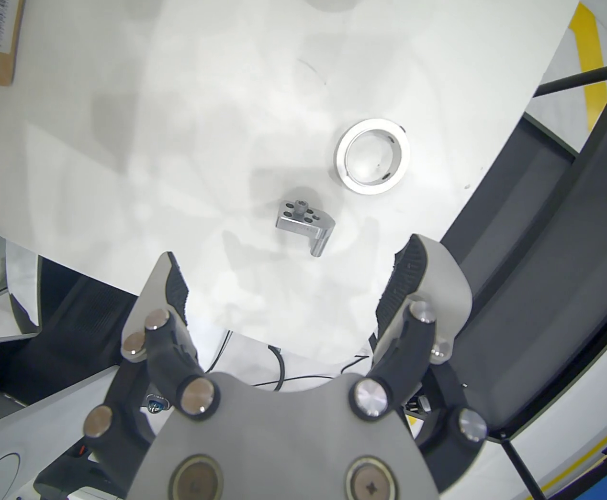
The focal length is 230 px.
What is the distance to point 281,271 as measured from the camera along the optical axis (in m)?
0.198

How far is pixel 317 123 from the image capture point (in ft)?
0.498

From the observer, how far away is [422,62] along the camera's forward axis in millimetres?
136

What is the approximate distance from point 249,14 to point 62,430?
62.6 centimetres

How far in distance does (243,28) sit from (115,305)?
2.095 feet

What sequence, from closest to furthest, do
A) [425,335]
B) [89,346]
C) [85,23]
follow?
1. [425,335]
2. [85,23]
3. [89,346]

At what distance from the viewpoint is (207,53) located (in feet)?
0.442

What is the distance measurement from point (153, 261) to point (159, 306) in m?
0.135

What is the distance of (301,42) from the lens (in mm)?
133

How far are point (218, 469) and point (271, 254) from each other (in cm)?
15.2

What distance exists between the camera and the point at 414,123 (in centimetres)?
15.1

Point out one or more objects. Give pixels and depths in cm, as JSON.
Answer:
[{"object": "table", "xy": [164, 116], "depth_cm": 15.0}]

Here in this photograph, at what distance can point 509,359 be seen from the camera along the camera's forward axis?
0.492 m

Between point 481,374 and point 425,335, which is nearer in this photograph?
point 425,335

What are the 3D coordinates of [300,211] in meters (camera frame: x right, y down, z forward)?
(-0.004, -0.027, 0.160)

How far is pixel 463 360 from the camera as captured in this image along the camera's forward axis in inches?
19.32

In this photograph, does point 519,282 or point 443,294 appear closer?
point 443,294

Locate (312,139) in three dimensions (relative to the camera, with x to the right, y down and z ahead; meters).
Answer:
(0.005, -0.078, 0.156)
